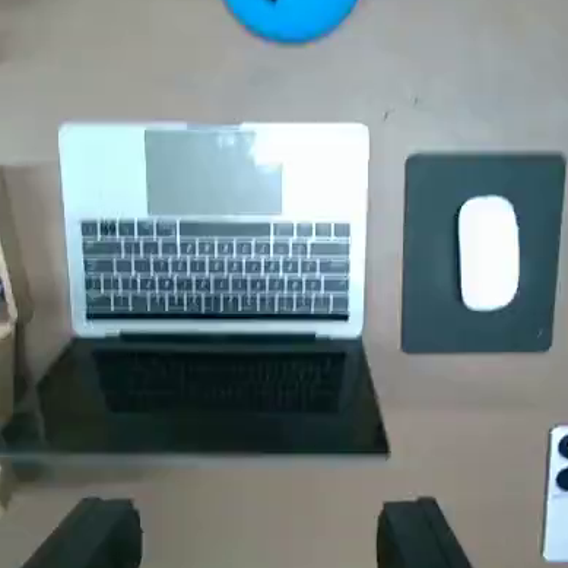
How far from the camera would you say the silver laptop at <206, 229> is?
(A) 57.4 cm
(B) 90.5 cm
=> A
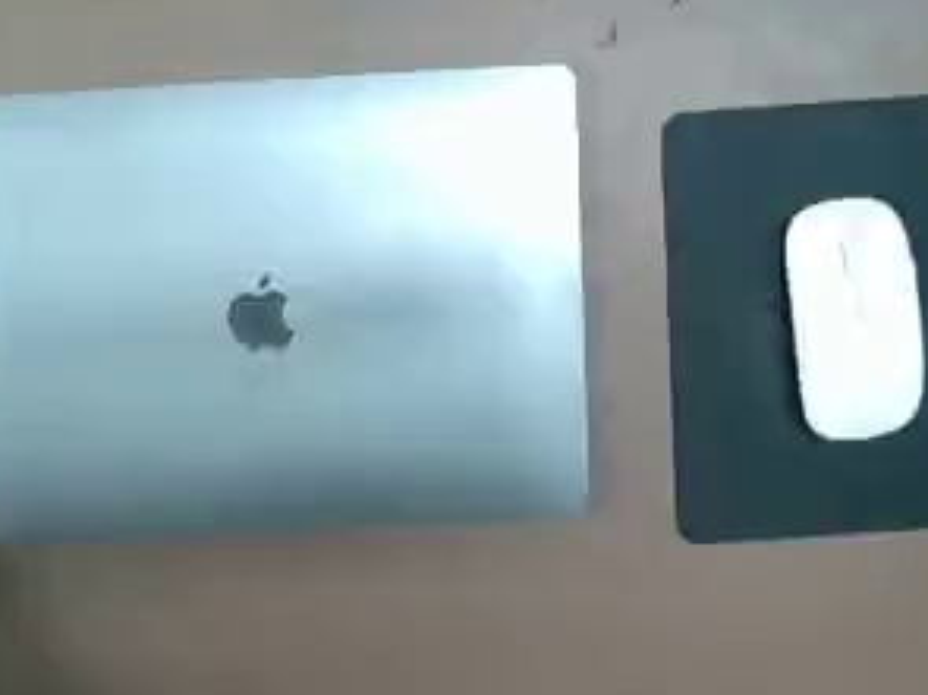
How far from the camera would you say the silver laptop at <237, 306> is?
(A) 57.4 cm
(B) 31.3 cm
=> A
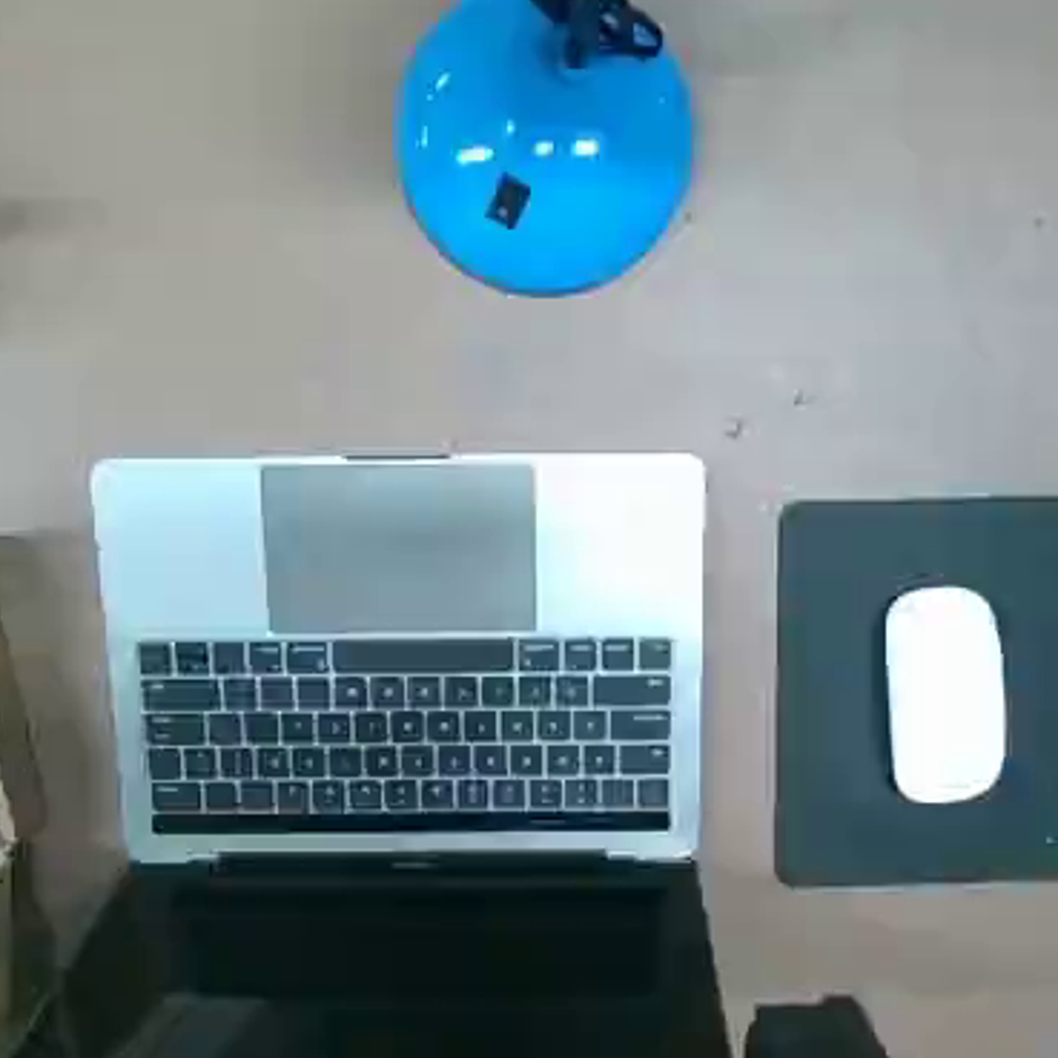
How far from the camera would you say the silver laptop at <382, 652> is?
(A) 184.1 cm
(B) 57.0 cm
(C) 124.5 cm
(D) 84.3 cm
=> B
